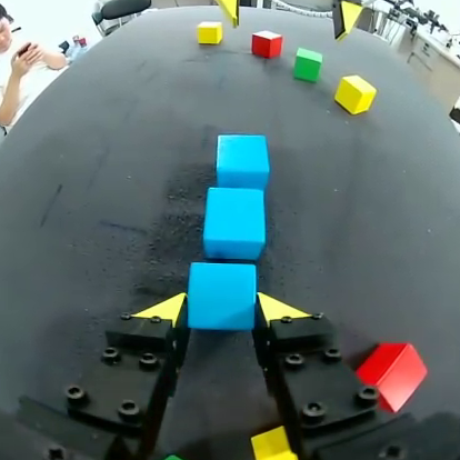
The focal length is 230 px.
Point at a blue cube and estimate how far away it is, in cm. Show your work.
Pixel: (221, 287)
Endpoints: (188, 296), (256, 296)
Size in the image = 256 − 188 = 68 px
Real size ≈ 2.9 cm
Distance = focal length × real size ÷ size in the image = 230 × 2.9 ÷ 68 = 9.8 cm
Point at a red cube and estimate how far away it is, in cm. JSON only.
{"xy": [266, 41], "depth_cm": 24.2}
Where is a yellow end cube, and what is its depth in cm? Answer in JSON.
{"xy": [357, 92], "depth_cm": 18.3}
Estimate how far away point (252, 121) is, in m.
0.195
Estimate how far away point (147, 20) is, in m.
0.406
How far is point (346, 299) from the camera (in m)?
0.120
